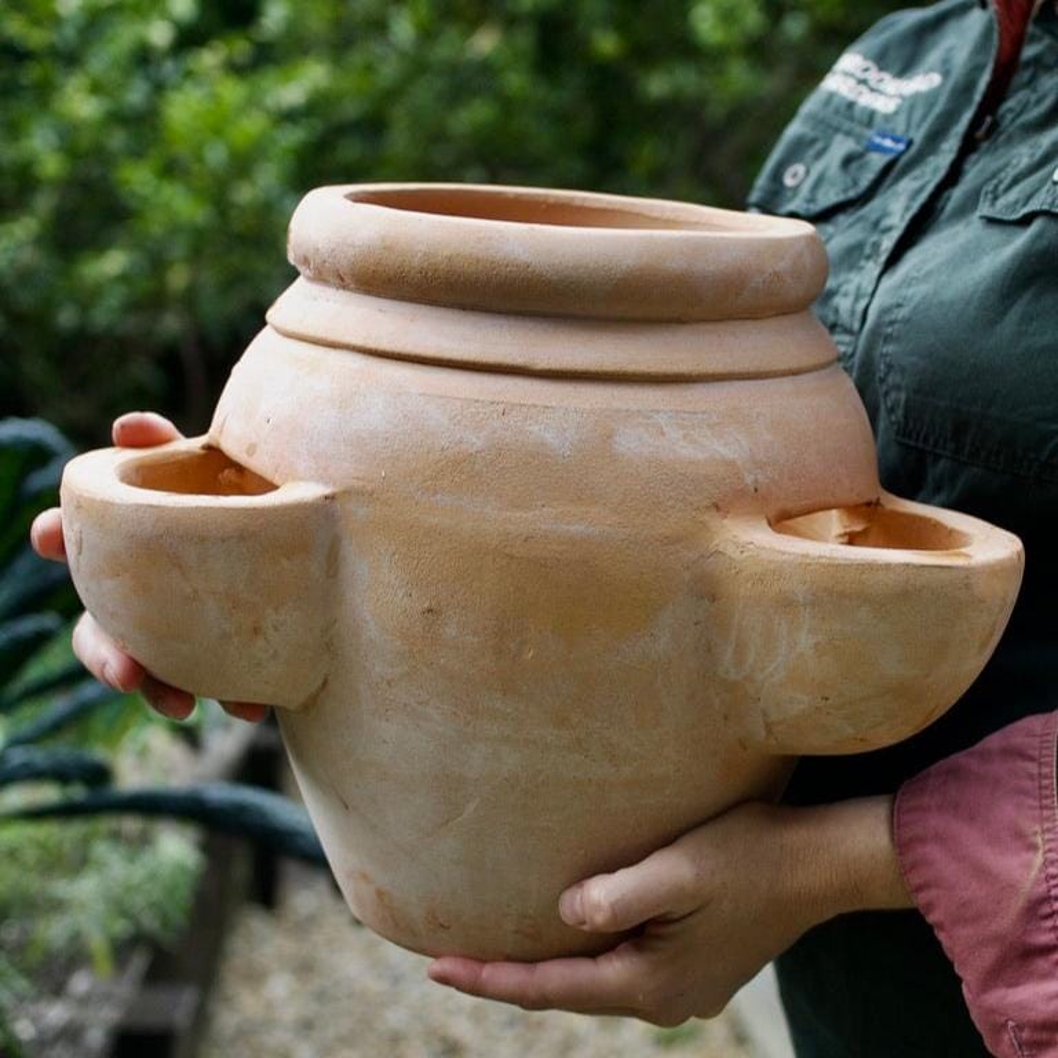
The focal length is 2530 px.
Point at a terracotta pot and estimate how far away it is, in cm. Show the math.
Position in the image: (537, 543)
Edge pixels: (69, 543), (1020, 550)
Size in pixels = √((1020 - 69)² + (550 - 543)²) = 951 px
True size ≈ 36.0 cm
Distance from the camera = focal length · true size / size in pixels = 2530 · 36.0 / 951 = 95.8 cm
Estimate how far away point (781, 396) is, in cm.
97.6
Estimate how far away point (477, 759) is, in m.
0.97
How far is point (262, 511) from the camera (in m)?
0.94
